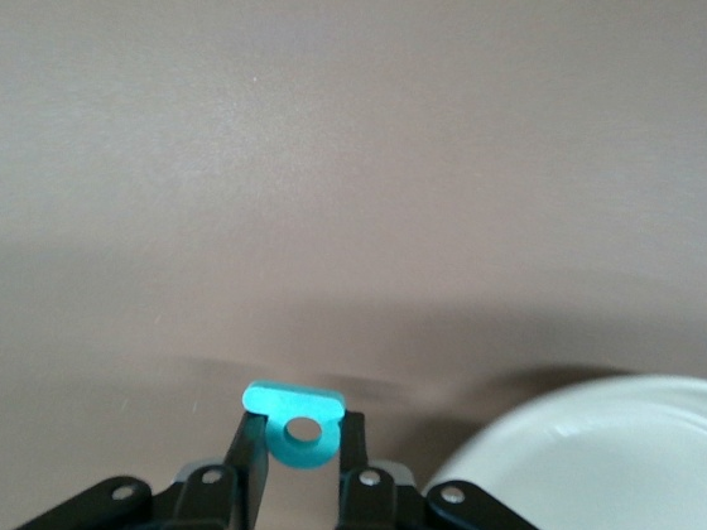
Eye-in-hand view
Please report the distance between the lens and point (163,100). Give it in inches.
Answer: 8.1
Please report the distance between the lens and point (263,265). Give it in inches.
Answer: 8.2
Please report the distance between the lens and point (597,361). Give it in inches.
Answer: 8.2
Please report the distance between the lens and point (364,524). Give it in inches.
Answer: 3.7
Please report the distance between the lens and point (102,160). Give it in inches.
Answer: 8.2
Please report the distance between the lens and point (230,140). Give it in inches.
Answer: 8.1
